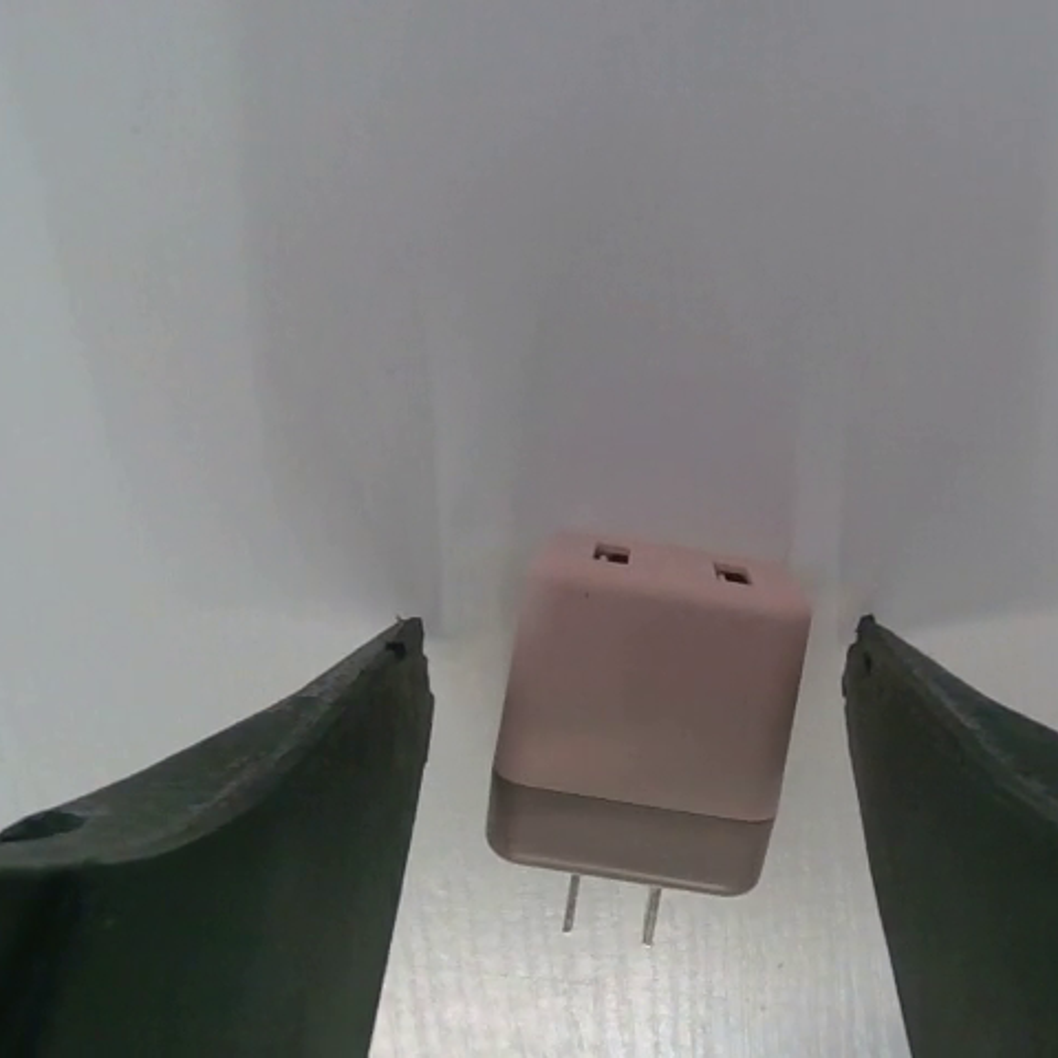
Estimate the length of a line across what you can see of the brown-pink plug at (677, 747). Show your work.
Real size ~ 4.0 cm
Edge pixels: (504, 718), (784, 765)
Size in the image = sqrt((784 - 504)**2 + (765 - 718)**2) = 284 px
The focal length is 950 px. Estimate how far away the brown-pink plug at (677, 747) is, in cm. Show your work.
Distance = focal length * real size / size in the image = 950 * 4.0 / 284 = 13.4 cm
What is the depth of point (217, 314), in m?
0.146
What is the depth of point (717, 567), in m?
0.144
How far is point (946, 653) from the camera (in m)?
0.157
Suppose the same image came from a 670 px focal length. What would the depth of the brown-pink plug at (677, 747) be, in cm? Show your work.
Distance = focal length * real size / size in the image = 670 * 4.0 / 284 = 9.4 cm
